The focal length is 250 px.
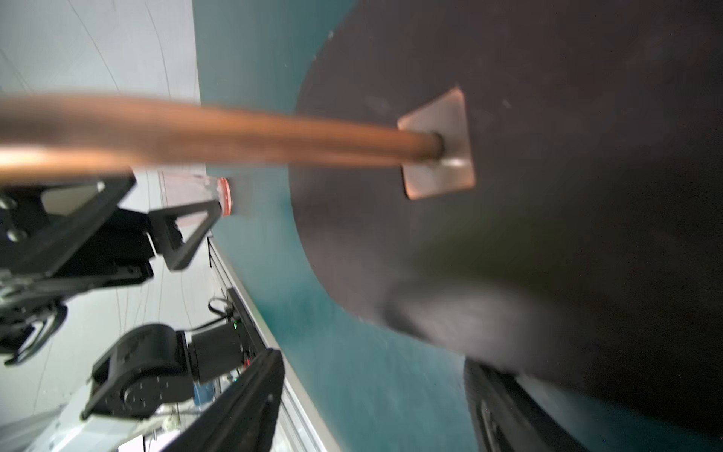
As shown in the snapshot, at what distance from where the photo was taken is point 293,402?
0.798 feet

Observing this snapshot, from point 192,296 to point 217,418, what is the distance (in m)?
0.711

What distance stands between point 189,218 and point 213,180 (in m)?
0.120

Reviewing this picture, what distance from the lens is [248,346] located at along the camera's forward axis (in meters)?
0.332

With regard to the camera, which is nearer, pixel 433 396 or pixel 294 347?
pixel 433 396

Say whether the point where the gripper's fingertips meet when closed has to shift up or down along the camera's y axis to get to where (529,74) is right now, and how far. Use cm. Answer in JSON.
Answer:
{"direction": "up", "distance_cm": 8.3}

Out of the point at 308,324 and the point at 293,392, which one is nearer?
the point at 308,324

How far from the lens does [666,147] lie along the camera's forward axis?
0.164ft

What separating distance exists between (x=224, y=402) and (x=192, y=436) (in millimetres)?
10

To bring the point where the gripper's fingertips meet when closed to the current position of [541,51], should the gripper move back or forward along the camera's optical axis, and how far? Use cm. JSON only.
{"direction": "back", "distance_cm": 3.8}

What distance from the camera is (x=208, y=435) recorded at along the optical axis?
0.061 m

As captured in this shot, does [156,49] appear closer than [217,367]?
No

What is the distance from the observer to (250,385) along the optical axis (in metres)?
0.078

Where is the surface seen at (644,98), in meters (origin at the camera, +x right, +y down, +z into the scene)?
(0.055, -0.023, 0.050)

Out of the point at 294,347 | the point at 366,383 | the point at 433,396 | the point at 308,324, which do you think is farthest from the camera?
the point at 294,347

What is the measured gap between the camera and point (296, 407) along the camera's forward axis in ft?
0.789

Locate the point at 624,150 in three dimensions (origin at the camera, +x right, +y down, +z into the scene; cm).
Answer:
(5.5, -1.4, 5.4)

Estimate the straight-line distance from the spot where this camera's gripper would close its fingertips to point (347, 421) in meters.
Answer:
0.108

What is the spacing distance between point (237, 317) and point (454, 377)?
0.348 m

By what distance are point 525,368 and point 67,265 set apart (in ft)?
0.939

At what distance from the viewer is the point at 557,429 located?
6.1 centimetres

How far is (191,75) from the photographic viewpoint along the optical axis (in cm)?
48.3

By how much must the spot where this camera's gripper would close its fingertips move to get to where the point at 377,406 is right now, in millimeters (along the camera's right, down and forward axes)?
(6, 47, 49)

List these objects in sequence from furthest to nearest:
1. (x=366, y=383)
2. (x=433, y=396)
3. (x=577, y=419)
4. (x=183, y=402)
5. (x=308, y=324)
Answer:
(x=183, y=402) > (x=308, y=324) > (x=366, y=383) > (x=433, y=396) > (x=577, y=419)

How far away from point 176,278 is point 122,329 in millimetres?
145

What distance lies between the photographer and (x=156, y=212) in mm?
248

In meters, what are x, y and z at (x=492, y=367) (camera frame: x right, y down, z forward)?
(0.041, 0.044, 0.083)
